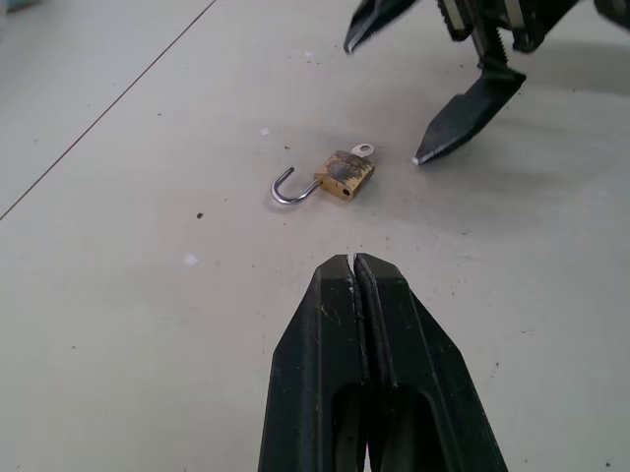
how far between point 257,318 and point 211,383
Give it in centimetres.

about 3.0 centimetres

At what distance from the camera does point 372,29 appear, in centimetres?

about 18.3 centimetres

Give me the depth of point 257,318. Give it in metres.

about 0.159 metres

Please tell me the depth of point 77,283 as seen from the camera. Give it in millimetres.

about 166 millimetres

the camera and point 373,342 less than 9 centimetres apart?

yes

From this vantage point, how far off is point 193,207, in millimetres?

about 193 millimetres

